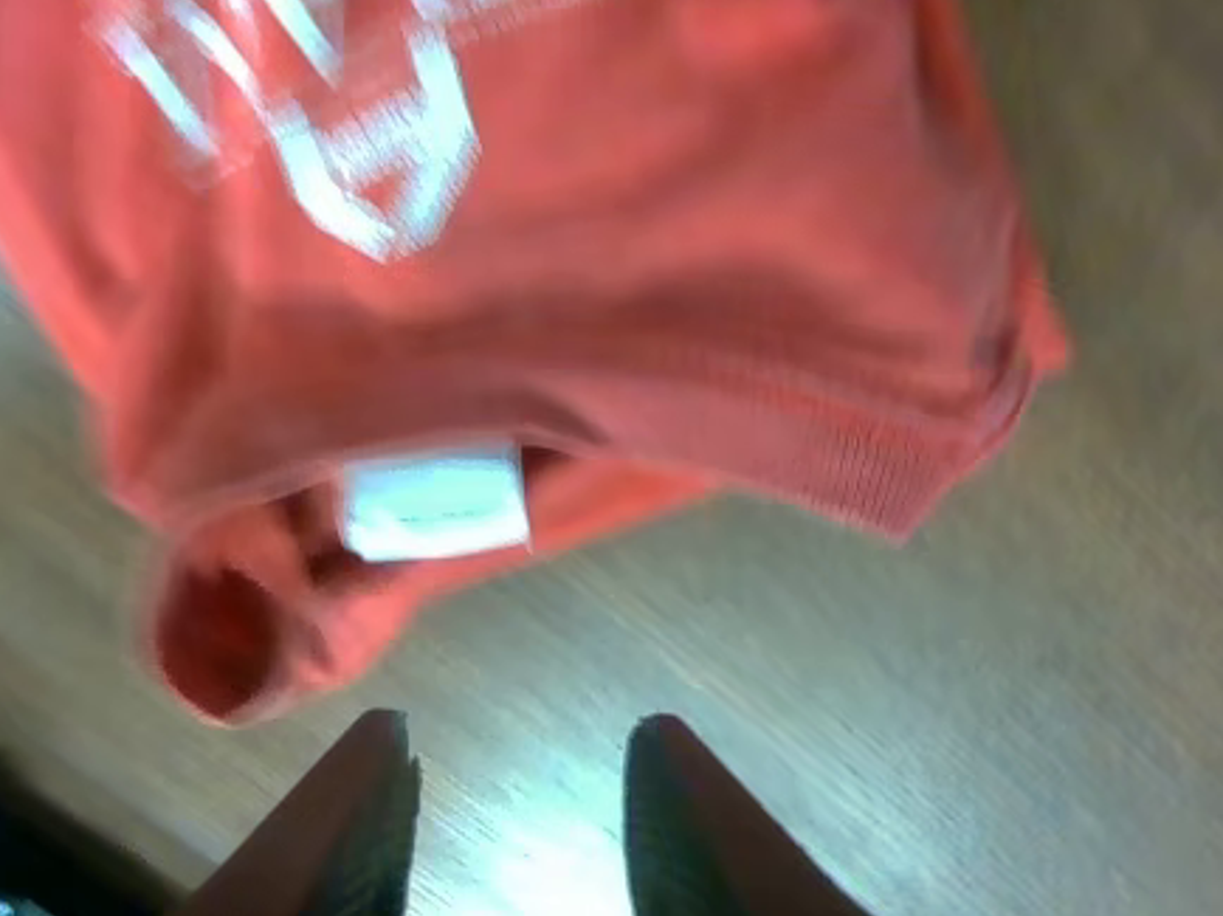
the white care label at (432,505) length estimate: 3cm
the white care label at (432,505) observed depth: 17cm
